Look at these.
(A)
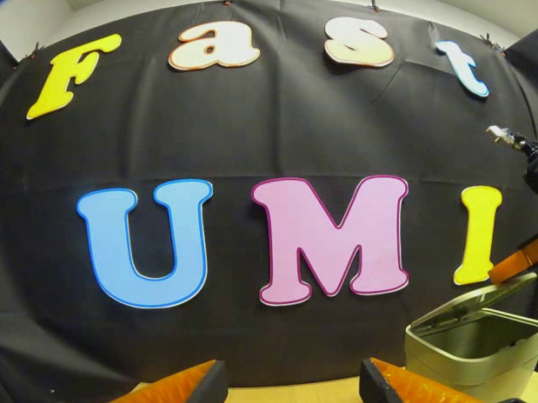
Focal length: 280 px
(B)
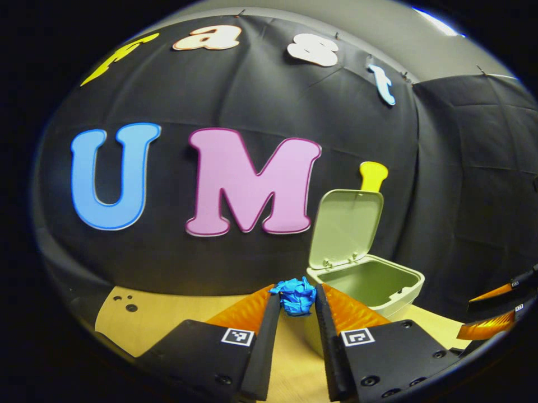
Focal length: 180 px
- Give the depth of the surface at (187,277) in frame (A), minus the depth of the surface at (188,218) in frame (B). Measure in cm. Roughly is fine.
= 14
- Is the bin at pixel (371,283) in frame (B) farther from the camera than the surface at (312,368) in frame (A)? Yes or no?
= no
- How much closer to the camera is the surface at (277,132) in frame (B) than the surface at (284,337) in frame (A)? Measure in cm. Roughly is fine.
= 11
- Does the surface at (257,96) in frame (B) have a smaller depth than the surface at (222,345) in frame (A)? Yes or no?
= yes
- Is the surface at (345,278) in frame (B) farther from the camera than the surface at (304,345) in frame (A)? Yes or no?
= no
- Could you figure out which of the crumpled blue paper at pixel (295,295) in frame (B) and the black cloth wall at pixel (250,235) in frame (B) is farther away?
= black cloth wall
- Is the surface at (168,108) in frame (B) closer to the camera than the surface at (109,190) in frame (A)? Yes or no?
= yes
